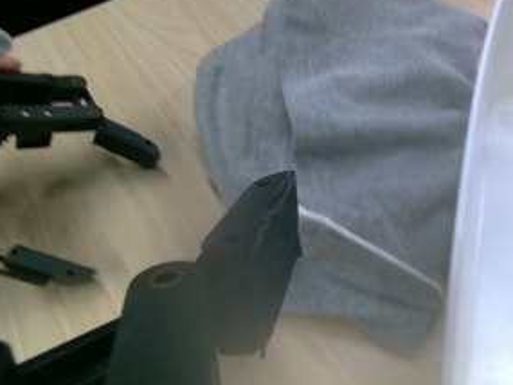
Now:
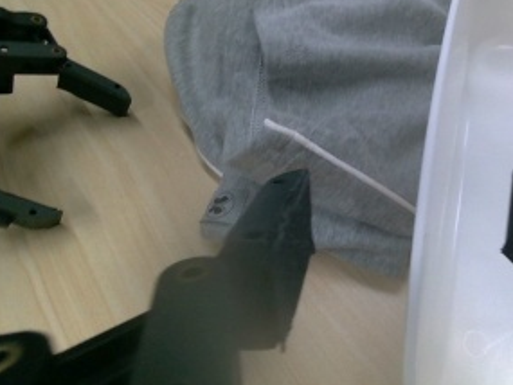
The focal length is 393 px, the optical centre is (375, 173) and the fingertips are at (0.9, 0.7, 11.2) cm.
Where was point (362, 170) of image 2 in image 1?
[386, 248]
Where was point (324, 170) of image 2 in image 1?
[351, 250]
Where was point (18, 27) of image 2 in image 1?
[61, 90]
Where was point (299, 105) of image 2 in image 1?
[323, 171]
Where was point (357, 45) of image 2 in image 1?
[379, 115]
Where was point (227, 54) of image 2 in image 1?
[255, 120]
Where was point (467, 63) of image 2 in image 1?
[485, 122]
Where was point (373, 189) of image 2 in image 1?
[396, 268]
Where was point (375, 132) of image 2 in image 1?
[397, 205]
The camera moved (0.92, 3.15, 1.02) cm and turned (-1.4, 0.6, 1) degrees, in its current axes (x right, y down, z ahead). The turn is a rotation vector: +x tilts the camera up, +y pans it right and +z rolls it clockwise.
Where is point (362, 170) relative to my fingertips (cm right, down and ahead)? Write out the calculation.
Same point in image 1: (386, 248)
Lens distortion: small
Without the rotation = (386, 248) rotated by (1.4, -0.6, -1) degrees = (383, 238)
Parallax in y = 238 − 170 = 68 px
Pixels from centre = 238 − 173 = 65 px
Depth = (focal length × move down − pixels from centre × move ahead) / parallax = (393 × 3.15 − 65 × 1.02) / 68 = (1237.95 − 66.3) / 68 = 1171.65 / 68 = 17.2 cm
Right of the camera = (x − centre x) × depth / focal length = (362 − 375) × 17.2 / 393 = -0.6 cm
Down from the camera = (y − centre y) × depth / focal length = (170 − 173) × 17.2 / 393 = -0.1 cm
From the fingertips = (right, down, depth) − fingertips = (-0.6, -0.1, 17.2) − (0.9, 0.7, 11.2) = (-1.5, -0.8, 6.0) cm
Is that point where the fingertips would close? no
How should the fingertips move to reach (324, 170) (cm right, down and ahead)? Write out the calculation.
Same point in image 1: (351, 250)
Lens distortion: small
Without the rotation = (351, 250) rotated by (1.4, -0.6, -1) degrees = (348, 241)
Parallax in y = 241 − 170 = 71 px
Pixels from centre = 241 − 173 = 68 px
Depth = (focal length × move down − pixels from centre × move ahead) / parallax = (393 × 3.15 − 68 × 1.02) / 71 = (1237.95 − 69.36) / 71 = 1168.59 / 71 = 16.5 cm
Right of the camera = (x − centre x) × depth / focal length = (324 − 375) × 16.5 / 393 = -2.1 cm
Down from the camera = (y − centre y) × depth / focal length = (170 − 173) × 16.5 / 393 = -0.1 cm
From the fingertips = (right, down, depth) − fingertips = (-2.1, -0.1, 16.5) − (0.9, 0.7, 11.2) = (-3.0, -0.8, 5.3) cm
Is that point where the fingertips would close? no
